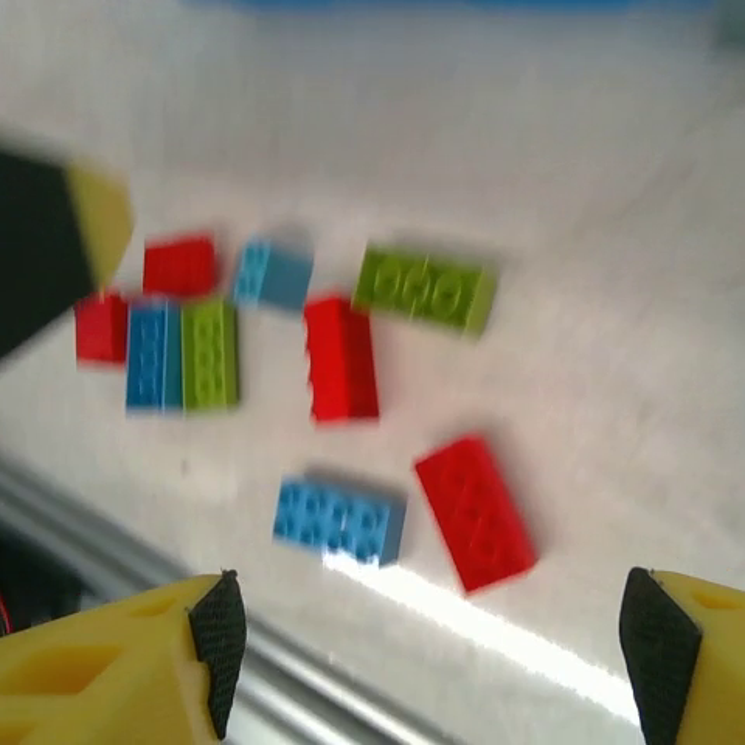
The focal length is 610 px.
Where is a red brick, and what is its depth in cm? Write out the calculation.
Pixel: (474, 509)
Opposite edges: (449, 443), (505, 579)
Size in the image = sqrt((505 - 449)^2 + (579 - 443)^2) = 147 px
Physical size ≈ 6.3 cm
Distance = focal length * physical size / size in the image = 610 * 6.3 / 147 = 26.1 cm
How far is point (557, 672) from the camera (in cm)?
26.7
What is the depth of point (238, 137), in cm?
37.0
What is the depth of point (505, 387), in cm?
28.8
